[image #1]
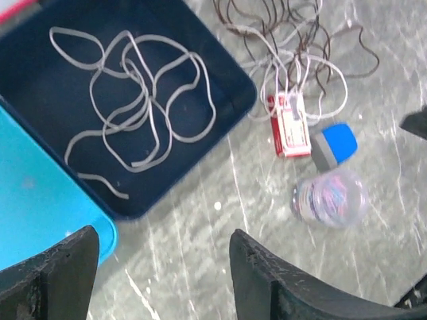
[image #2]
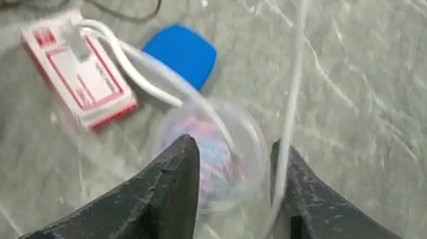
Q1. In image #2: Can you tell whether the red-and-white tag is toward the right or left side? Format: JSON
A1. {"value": "left"}

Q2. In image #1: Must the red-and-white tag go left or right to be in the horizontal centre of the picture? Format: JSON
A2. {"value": "left"}

